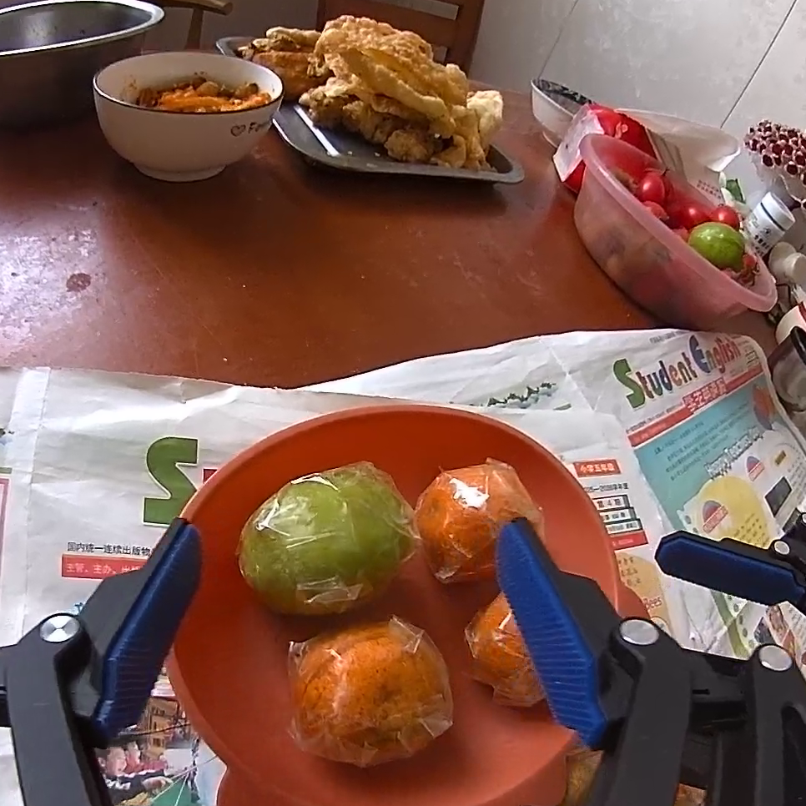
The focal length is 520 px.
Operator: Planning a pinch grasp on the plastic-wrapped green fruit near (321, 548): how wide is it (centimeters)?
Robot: It measures about 5.0 cm.
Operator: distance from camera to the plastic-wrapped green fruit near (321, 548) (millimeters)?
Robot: Its depth is about 131 mm.
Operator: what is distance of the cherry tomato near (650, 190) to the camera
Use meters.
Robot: I'd estimate 0.370 m.
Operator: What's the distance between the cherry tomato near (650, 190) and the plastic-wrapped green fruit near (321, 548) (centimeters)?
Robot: The distance is about 42.8 cm.
